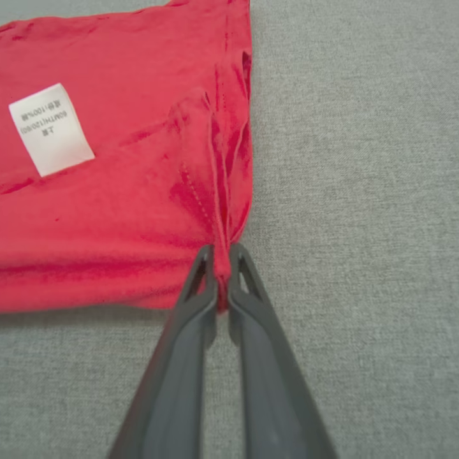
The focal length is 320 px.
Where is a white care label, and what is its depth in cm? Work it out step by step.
Pixel: (45, 118)
Endpoints: (34, 94), (66, 167)
Apparent size = √((66 − 34)² + (167 − 94)²) = 80 px
Real size ≈ 3.5 cm
Depth = focal length × real size / apparent size = 320 × 3.5 / 80 = 14.0 cm
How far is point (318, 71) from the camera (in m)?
0.192
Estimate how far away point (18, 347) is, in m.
0.137
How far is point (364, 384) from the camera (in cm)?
11.4
